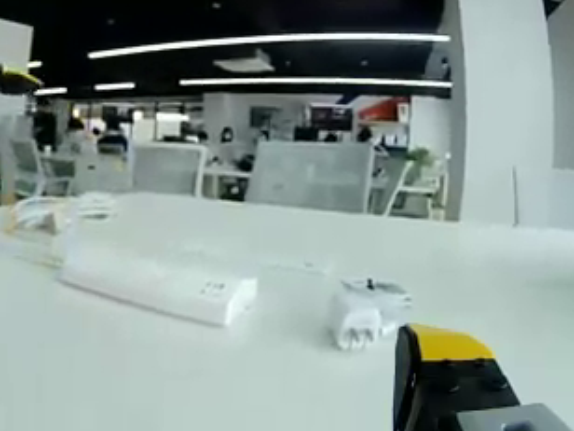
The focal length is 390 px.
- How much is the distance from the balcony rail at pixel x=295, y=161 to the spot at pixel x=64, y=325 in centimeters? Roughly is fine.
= not found
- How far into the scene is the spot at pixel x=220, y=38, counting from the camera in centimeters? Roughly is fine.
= 439
